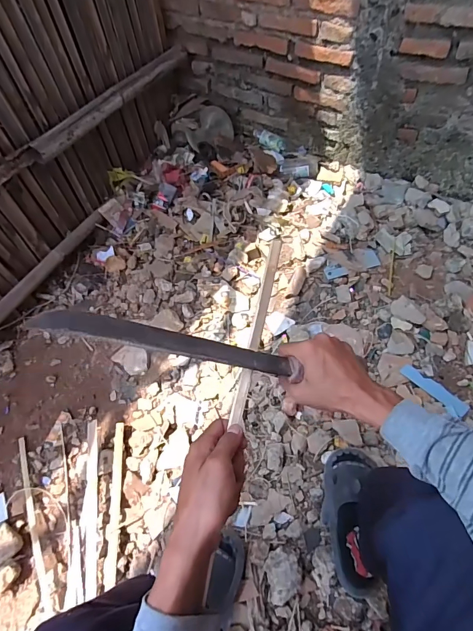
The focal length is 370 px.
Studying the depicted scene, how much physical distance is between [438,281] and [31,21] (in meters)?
1.45

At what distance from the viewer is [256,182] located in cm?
151.2

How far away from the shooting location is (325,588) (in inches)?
30.84

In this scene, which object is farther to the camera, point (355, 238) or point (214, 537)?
point (355, 238)

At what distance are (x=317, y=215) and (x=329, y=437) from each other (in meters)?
0.86

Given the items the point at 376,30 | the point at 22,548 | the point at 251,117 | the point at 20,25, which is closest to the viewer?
the point at 22,548

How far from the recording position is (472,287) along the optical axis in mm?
1210

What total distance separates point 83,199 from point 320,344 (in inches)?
49.74

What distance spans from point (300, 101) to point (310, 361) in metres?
1.39

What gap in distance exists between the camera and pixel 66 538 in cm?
89.4

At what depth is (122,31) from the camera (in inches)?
53.01

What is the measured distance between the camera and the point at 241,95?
5.316ft

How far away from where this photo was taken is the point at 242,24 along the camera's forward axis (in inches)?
55.75

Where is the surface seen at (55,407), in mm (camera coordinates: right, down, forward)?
(-535, 276, 1118)

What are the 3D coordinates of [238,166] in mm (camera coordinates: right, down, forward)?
(10, -617, 1581)

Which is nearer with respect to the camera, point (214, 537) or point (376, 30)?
point (214, 537)

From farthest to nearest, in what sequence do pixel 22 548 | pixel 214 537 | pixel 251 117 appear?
1. pixel 251 117
2. pixel 22 548
3. pixel 214 537

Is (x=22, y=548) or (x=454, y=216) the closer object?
(x=22, y=548)

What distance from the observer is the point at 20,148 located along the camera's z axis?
1.15 metres

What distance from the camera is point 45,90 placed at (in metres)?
1.17

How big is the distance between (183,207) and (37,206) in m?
0.49

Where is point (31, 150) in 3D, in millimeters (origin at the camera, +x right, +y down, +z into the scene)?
(-604, -487, 1160)

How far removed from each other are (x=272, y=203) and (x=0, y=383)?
111.3cm
